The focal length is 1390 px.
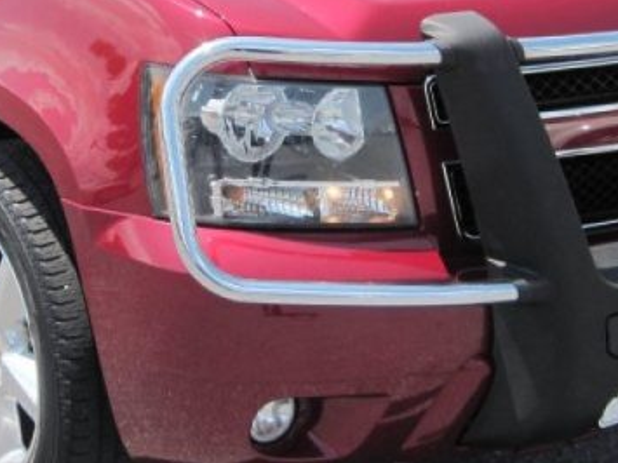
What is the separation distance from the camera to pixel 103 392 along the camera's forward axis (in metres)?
2.69

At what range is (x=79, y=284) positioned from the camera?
2.65 meters

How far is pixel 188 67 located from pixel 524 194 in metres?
0.60

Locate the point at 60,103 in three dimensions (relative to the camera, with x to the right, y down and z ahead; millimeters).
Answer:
(-464, -238, 2576)

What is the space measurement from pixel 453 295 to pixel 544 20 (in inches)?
21.8

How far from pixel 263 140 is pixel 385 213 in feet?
0.82

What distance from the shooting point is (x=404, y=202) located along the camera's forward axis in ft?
8.02

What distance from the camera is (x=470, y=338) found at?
95.5 inches

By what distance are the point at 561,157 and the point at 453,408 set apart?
0.49 metres

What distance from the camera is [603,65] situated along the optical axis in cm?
253

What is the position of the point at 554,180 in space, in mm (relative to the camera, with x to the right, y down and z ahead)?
(416, -88, 2379)

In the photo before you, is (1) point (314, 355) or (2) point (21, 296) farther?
(2) point (21, 296)

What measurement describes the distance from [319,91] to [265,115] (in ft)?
0.34

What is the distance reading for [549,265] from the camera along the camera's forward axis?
238cm

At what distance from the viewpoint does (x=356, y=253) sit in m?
2.39

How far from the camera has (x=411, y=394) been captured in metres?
2.46

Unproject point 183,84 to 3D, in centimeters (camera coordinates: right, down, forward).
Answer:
(-21, -24, 228)

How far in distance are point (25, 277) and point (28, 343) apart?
223 millimetres

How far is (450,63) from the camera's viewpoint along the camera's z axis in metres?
2.33
